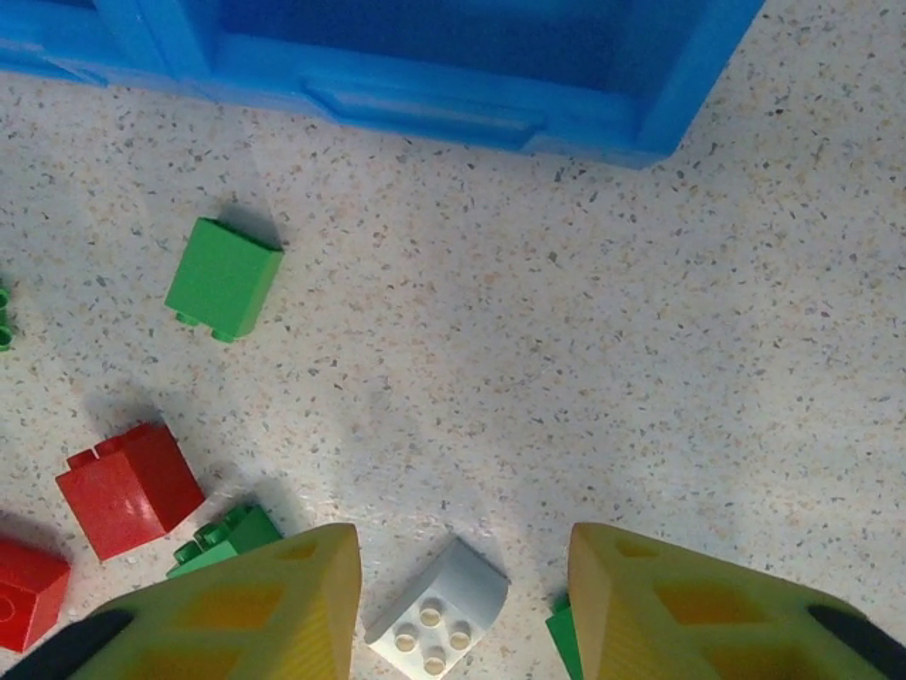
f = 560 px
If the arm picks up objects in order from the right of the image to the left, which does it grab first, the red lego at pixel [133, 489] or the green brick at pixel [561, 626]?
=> the green brick
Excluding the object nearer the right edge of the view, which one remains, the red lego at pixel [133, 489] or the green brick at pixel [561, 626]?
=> the red lego
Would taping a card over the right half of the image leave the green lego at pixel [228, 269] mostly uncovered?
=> yes
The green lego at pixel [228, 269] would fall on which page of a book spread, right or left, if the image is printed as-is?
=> left
